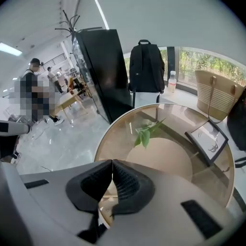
1. Is the surface at <81, 137> or is the surface at <168, 69> the farther one from the camera?
The farther one is the surface at <81, 137>.
2. For this image, determine the depth of the surface at <147, 103>. No need to be exact.
Around 0.82 metres.
3. How much distance lies between the surface at <146, 68> and the surface at <81, 137>, point to point? No need to be exact.
About 1.23 metres, straight-line.
4. Is the surface at <85, 119> in front of the surface at <125, 119>, as seen from the camera? (Y/N)
N
5. Is the surface at <144, 85> more than 1 metre from where the picture was taken? (Y/N)
N
6. How far off is the surface at <146, 68> from whoever took this picture? No need to be exact.
Approximately 0.59 metres.
